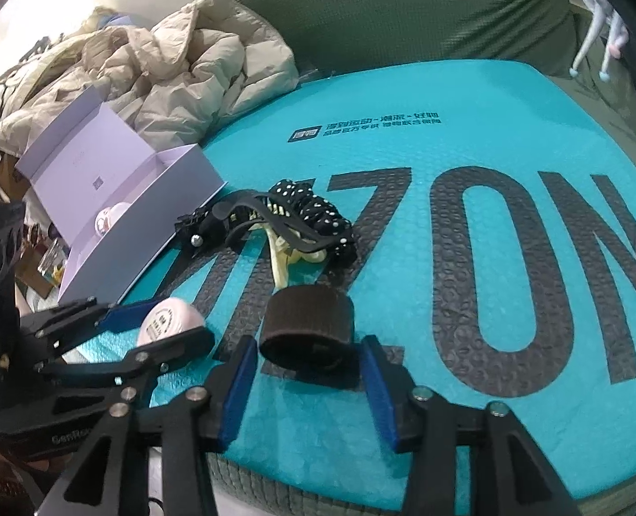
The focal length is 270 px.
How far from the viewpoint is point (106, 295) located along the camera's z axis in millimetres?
211

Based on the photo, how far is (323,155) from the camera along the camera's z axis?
0.27m

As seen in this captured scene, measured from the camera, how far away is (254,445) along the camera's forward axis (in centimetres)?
10.7

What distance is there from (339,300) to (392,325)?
0.04 metres

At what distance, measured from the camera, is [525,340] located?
98 mm

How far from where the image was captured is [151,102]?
40.4 centimetres

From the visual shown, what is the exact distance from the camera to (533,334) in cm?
9.8

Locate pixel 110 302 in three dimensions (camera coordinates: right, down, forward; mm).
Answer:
(-212, 43, 215)

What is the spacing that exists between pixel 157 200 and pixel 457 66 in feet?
1.70

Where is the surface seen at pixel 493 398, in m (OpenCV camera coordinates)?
(0.078, 0.060, 0.088)

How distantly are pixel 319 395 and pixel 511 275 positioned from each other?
121 mm

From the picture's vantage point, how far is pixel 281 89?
49.5 cm

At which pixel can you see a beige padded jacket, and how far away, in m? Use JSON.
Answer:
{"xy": [187, 72], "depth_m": 0.440}

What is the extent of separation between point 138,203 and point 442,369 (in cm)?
27.5

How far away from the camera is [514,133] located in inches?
7.78

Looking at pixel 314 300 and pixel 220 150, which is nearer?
pixel 314 300

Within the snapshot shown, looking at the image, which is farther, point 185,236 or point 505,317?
point 185,236

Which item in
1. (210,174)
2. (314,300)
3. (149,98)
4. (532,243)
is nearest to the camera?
(314,300)

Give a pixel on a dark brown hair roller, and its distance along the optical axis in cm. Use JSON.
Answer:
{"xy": [307, 325], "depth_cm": 9.8}
